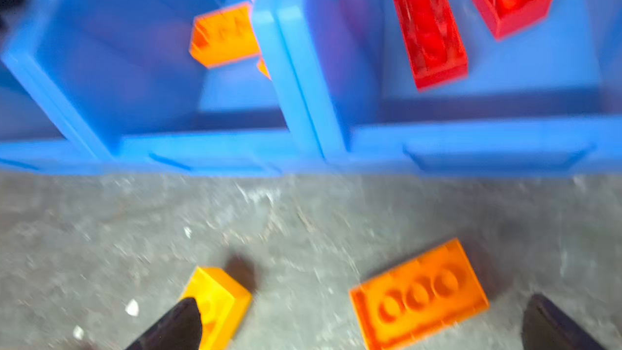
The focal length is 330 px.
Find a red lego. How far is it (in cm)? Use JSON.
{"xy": [426, 18], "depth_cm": 20.6}
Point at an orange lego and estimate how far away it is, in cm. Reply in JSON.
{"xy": [429, 294], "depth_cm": 16.6}
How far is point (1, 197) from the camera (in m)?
0.31
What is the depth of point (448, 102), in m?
0.20
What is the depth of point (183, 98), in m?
0.25
